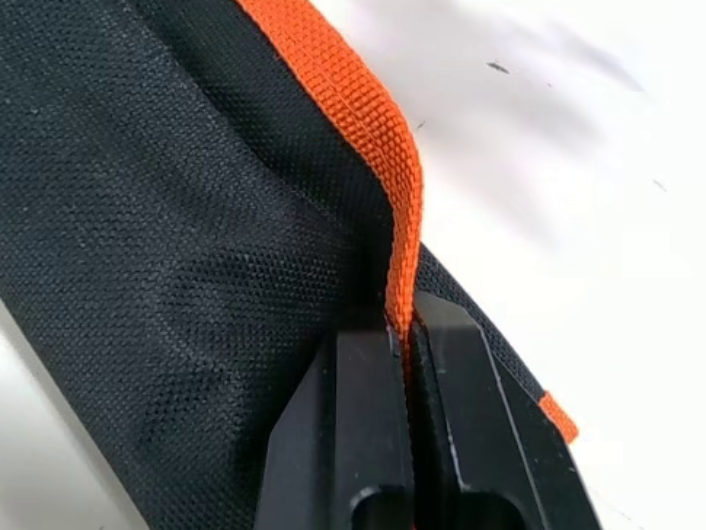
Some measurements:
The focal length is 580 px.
Prompt: Using depth, how far is the surface at x=139, y=436 from the surface at x=622, y=88? Give it in millimeters. Just the number.
Response: 165

Prompt: Using depth, how far is the surface at x=278, y=326 from the surface at x=616, y=503? Give it in millimeters. Just the number.
Response: 69

Prompt: Using depth, how far is the surface at x=267, y=249 from the surface at x=316, y=242? Give it in millimeters. Just the number.
Response: 9

Prompt: The surface at x=622, y=88 — depth? Give it in millimeters. Just the number.
Response: 174

Prompt: what depth is the surface at x=121, y=360 at
Give it in millimeters. Just the number.
Response: 83

Prompt: If you measured from the camera, would the surface at x=616, y=503 or the surface at x=139, y=436 be closer?
Response: surface at x=139, y=436

